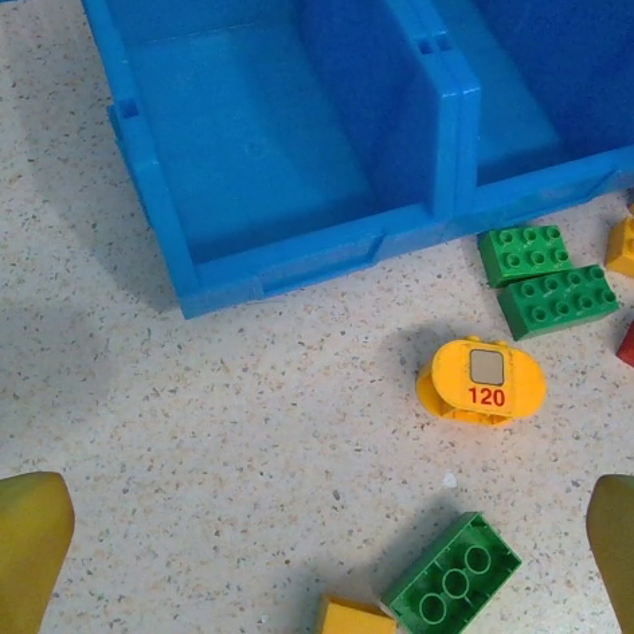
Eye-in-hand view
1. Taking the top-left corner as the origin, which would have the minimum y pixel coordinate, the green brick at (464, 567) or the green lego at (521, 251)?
The green lego.
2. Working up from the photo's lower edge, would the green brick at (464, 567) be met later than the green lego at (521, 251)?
No.
